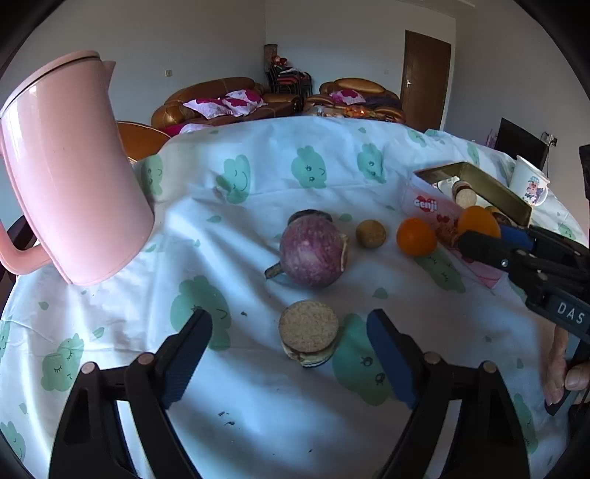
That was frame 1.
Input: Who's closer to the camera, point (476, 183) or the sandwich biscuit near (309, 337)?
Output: sandwich biscuit near (309, 337)
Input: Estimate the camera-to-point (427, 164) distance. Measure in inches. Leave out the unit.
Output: 11.9
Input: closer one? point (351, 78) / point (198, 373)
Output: point (198, 373)
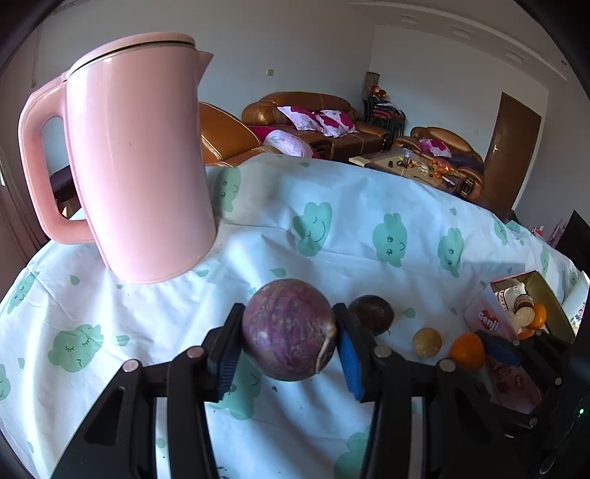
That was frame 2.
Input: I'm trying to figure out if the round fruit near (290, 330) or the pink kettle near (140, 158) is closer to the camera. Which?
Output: round fruit
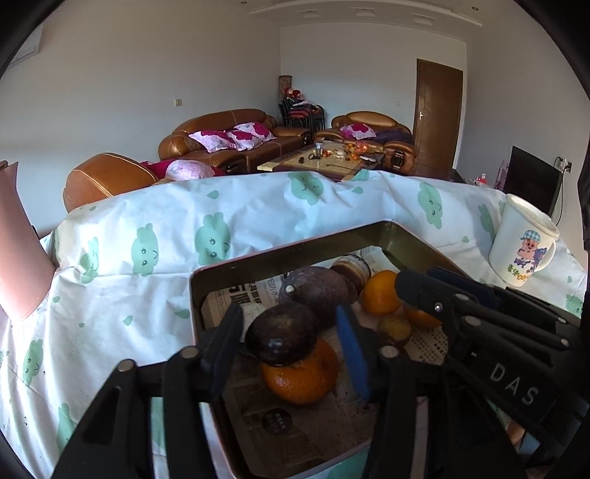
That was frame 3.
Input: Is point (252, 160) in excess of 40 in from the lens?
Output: Yep.
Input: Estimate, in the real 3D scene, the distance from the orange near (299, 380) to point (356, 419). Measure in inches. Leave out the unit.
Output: 2.1
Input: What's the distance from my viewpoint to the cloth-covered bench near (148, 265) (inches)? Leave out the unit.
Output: 9.1
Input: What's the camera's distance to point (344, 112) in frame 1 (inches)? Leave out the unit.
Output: 73.7
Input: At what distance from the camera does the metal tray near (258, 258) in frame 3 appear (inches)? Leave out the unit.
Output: 7.0
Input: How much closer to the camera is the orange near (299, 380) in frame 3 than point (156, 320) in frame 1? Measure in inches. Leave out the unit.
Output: 1.3
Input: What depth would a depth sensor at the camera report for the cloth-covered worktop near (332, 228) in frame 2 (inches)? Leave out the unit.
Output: 9.7
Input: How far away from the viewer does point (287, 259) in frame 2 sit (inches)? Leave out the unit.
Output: 8.3
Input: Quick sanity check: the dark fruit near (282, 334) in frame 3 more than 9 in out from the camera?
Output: Nope.
